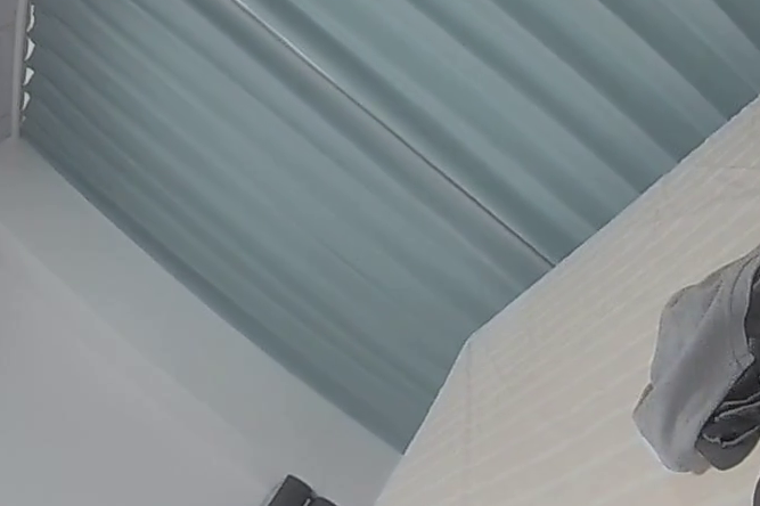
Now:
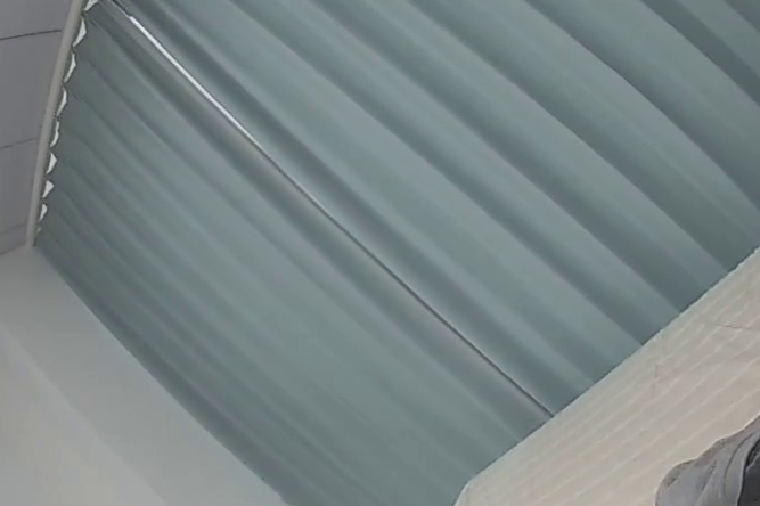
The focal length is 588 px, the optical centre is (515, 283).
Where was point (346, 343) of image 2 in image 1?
[343, 205]
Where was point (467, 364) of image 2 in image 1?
[465, 220]
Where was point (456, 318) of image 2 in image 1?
[452, 173]
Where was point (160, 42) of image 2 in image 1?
out of view
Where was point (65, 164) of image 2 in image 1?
[44, 47]
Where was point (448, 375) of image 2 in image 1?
[446, 232]
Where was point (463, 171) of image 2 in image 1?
[456, 19]
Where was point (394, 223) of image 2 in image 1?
[386, 78]
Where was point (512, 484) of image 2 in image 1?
[512, 335]
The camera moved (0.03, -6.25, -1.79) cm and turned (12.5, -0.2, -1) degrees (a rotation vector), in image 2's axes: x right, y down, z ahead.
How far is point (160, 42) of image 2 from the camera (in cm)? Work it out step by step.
Match in image 1: out of view, so can't triangulate
Depth by eye ~ 198.5 cm
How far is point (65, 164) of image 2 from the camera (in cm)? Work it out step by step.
Match in image 1: (44, 47)
Lens distortion: too large to triangulate
Depth by eye ~ 245.9 cm
